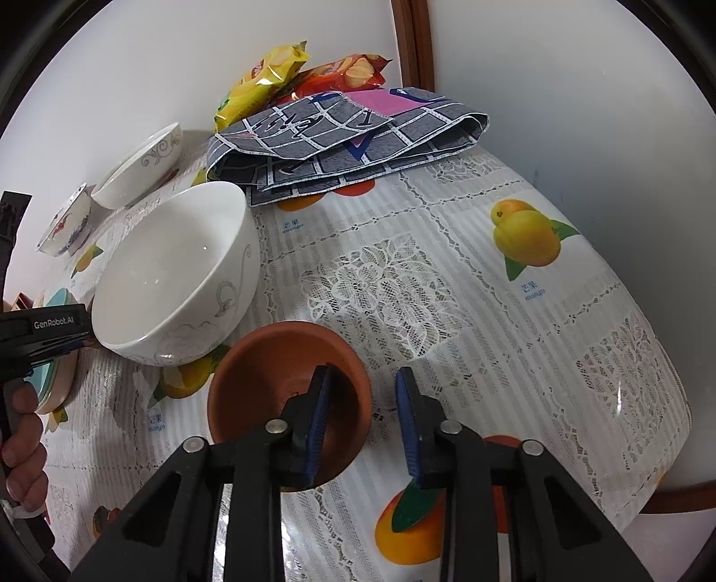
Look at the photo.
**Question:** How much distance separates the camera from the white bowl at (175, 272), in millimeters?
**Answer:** 167 mm from the camera.

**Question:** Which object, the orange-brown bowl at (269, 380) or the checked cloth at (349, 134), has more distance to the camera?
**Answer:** I think the checked cloth.

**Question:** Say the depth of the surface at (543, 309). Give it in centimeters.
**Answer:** Roughly 13.5 cm.

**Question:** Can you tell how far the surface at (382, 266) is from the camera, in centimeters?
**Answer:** 16.6 cm or so.

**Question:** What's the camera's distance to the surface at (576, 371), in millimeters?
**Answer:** About 113 mm from the camera.

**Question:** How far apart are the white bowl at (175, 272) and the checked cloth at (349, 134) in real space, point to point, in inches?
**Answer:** approx 7.3 in

